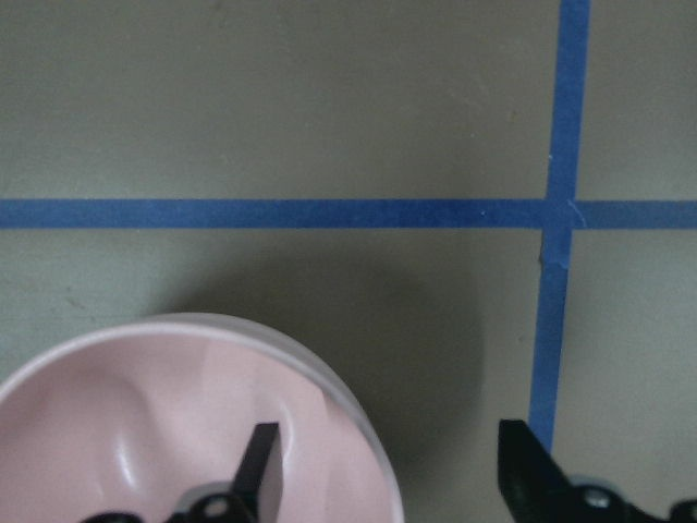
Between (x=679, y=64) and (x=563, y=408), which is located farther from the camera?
(x=563, y=408)

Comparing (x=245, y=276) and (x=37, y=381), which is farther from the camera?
(x=245, y=276)

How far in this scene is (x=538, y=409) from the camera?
187 mm

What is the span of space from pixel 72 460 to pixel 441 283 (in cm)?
13.6

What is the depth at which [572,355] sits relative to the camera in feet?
0.599

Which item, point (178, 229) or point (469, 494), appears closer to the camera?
point (178, 229)

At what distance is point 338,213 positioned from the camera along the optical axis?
0.562ft

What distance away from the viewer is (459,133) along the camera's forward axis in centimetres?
16.6

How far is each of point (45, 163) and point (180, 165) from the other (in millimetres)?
45

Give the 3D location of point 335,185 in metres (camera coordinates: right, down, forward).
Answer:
(-0.005, -0.026, 0.169)

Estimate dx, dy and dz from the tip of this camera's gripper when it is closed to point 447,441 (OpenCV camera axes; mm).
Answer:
(24, 9, 28)

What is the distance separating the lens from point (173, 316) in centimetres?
17.0

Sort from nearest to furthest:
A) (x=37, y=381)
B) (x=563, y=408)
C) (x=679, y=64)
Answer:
1. (x=37, y=381)
2. (x=679, y=64)
3. (x=563, y=408)

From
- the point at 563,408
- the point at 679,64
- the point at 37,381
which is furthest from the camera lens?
the point at 563,408

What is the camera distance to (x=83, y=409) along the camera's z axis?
0.540 feet

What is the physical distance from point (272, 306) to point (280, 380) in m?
0.026

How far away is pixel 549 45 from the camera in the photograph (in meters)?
0.161

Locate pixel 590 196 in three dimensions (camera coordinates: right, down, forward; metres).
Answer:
(0.082, -0.023, 0.171)

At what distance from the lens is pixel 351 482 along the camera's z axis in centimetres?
16.3

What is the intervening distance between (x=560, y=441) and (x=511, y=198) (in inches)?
3.70

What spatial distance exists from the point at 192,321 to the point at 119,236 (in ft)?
0.139

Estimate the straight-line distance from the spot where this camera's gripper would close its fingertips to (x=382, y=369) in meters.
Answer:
0.029

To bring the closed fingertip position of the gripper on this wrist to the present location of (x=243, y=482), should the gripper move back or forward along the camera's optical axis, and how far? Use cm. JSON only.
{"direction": "back", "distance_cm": 4.2}

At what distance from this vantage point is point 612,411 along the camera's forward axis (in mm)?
187

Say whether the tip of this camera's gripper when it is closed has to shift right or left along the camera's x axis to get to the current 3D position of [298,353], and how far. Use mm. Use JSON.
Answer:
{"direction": "left", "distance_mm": 29}

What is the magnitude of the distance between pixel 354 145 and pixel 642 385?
0.136 metres

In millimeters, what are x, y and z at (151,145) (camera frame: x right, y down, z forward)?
(-65, -39, 166)
